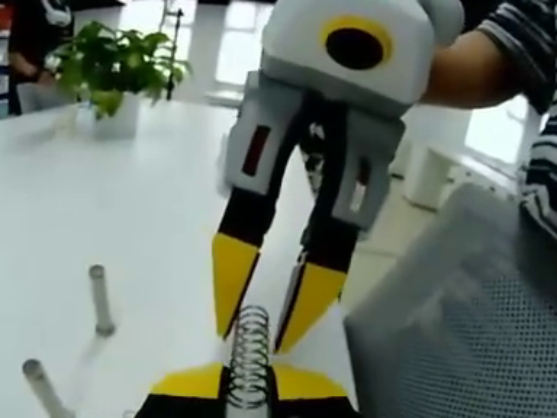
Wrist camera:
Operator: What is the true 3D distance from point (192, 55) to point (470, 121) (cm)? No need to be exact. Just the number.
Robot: 412
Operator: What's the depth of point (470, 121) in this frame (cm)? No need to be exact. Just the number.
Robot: 325
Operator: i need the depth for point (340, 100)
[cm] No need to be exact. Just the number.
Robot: 15
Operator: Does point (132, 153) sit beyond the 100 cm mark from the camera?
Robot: Nope
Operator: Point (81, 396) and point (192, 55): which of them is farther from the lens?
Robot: point (192, 55)
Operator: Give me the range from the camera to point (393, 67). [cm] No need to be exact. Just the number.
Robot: 11
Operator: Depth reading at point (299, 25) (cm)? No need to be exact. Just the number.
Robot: 10
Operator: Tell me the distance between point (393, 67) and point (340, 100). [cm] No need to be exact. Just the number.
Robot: 4
